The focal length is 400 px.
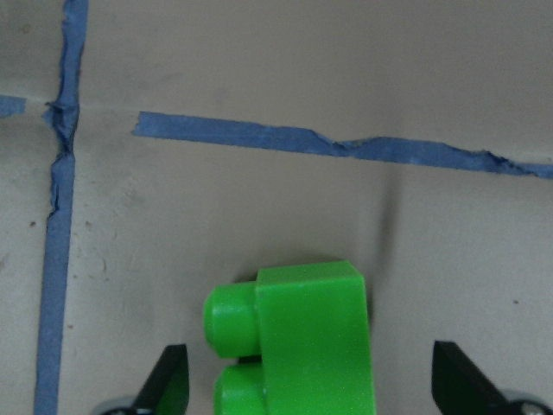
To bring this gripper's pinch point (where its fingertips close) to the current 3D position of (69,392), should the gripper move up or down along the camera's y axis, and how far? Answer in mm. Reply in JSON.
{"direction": "down", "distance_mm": 22}

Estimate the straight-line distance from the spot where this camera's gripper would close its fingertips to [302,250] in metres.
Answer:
0.04

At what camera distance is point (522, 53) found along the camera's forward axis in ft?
0.54

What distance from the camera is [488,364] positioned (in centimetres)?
17.0

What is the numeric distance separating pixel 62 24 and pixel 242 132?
8.5cm

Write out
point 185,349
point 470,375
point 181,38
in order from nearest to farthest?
point 470,375, point 185,349, point 181,38

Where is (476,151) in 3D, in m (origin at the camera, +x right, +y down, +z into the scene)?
(0.082, -0.023, 0.166)

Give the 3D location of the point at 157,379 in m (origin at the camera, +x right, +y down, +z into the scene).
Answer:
(-0.036, 0.052, 0.121)

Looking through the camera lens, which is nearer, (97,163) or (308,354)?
(308,354)

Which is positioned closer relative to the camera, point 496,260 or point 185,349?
point 185,349

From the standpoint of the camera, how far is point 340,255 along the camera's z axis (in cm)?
16.8

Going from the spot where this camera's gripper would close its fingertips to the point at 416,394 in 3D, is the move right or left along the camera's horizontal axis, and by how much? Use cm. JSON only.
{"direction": "right", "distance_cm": 4.7}

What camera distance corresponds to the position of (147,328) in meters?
0.17

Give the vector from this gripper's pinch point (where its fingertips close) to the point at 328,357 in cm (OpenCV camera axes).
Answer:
(0.5, -0.7, -2.4)

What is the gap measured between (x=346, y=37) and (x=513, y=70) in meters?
0.07

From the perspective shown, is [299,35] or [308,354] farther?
[299,35]

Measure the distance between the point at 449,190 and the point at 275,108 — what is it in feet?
0.26

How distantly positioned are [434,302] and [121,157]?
0.14 meters

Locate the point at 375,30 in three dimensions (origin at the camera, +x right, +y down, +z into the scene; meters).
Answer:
(0.040, -0.072, 0.164)

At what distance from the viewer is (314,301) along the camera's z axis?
0.14 metres

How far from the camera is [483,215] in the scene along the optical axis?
16.7 cm

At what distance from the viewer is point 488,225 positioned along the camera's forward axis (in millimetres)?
168

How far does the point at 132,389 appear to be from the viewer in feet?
0.56

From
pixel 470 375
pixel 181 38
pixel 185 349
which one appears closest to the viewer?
pixel 470 375

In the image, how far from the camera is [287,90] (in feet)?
0.54

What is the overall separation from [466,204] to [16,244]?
188mm
